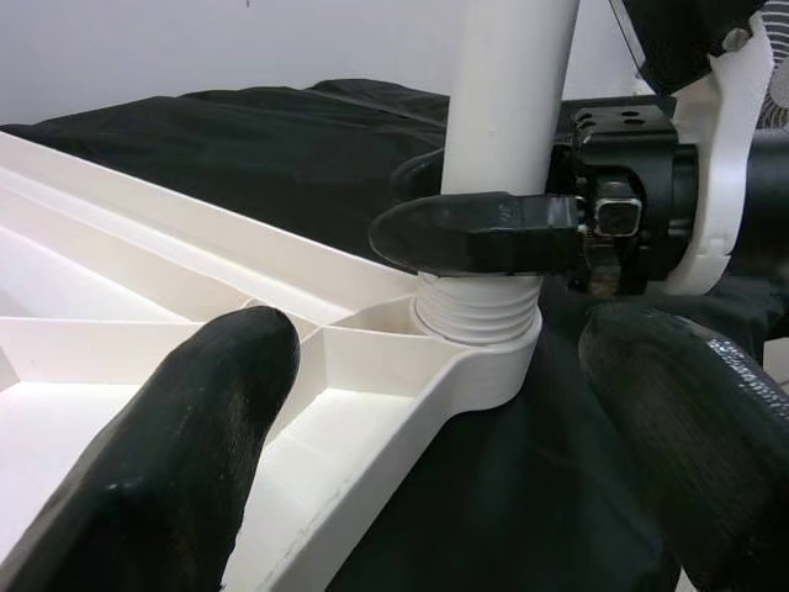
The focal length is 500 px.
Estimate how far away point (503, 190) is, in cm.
15.4
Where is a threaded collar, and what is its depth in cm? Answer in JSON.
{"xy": [480, 310], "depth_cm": 17.6}
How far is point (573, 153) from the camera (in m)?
0.156
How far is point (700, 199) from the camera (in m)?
0.139
